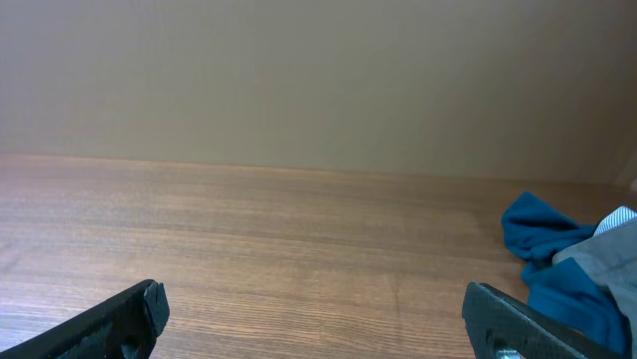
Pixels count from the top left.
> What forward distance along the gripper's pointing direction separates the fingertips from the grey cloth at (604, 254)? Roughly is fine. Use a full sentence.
Looking down the gripper's axis, the fingertips are behind the grey cloth at (604, 254) by 195 mm.
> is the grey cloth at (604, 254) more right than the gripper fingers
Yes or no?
Yes
